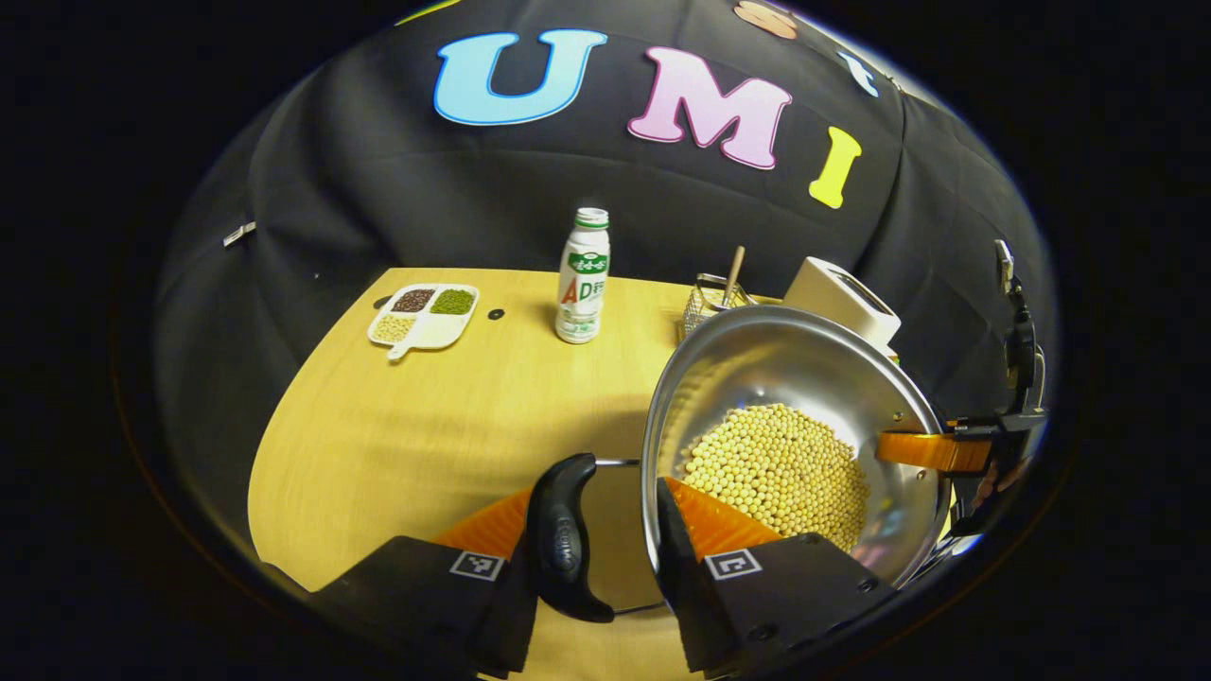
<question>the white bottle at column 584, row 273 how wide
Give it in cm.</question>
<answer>I'd say 5.9 cm.</answer>
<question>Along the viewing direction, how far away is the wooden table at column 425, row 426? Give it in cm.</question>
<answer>28.8 cm, roughly.</answer>
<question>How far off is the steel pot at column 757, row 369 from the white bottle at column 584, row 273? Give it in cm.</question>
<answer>Around 23.4 cm.</answer>
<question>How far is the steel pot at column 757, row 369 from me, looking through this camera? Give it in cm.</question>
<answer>I'd say 22.3 cm.</answer>
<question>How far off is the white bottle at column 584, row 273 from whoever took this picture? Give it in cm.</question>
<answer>35.7 cm.</answer>
